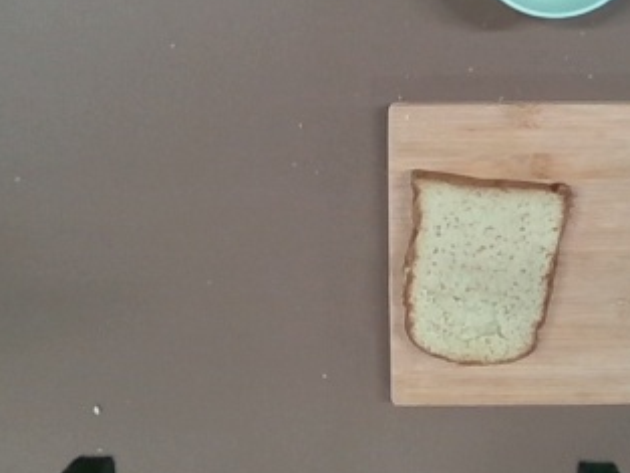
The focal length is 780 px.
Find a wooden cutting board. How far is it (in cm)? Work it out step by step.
Pixel: (616, 339)
Edges: (615, 103), (615, 403)
Size in the image = 403 - 103 = 300 px
True size ≈ 23.7 cm
Depth = focal length * true size / size in the image = 780 * 23.7 / 300 = 61.6 cm
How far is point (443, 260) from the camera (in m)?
0.584
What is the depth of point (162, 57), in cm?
55.6
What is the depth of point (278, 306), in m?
0.606
